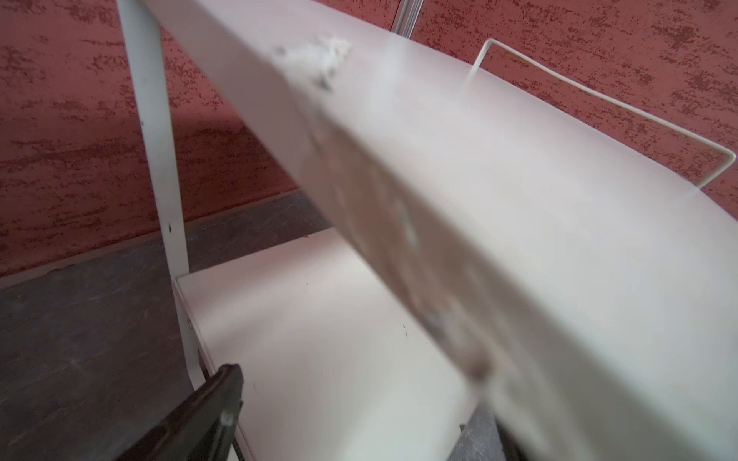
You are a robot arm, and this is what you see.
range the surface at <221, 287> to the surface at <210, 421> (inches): 5
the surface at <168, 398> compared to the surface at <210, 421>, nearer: surface at <210, 421>
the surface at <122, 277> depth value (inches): 13
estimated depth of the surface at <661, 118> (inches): 15
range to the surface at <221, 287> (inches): 8
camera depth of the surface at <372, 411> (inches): 7
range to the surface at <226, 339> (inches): 7
